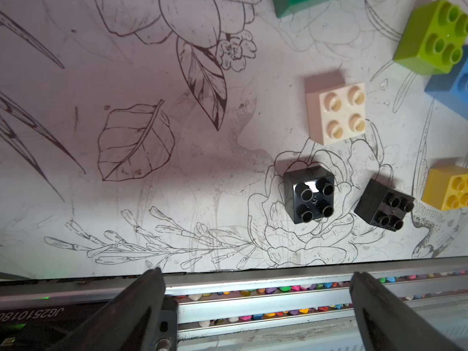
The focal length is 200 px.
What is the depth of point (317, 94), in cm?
12.4
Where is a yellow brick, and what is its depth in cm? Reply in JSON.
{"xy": [452, 183], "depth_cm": 17.3}
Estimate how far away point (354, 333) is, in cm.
23.2
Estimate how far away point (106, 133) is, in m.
0.12
